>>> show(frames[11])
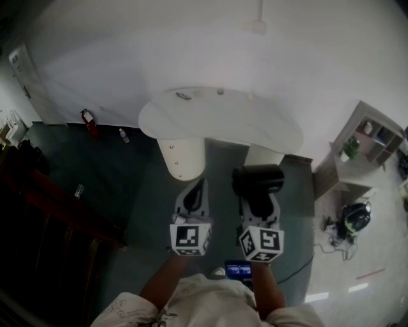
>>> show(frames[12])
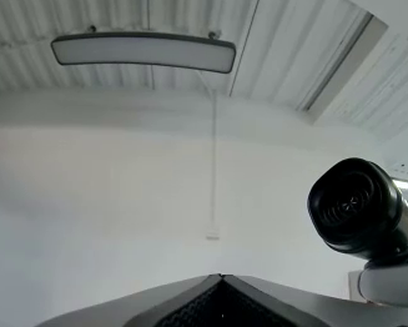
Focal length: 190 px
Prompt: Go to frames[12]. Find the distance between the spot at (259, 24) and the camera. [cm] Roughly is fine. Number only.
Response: 116

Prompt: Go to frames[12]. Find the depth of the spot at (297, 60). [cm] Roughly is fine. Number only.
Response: 136

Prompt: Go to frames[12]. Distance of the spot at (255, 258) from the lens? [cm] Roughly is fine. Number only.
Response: 104

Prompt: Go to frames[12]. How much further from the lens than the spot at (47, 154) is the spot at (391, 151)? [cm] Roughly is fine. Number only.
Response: 50

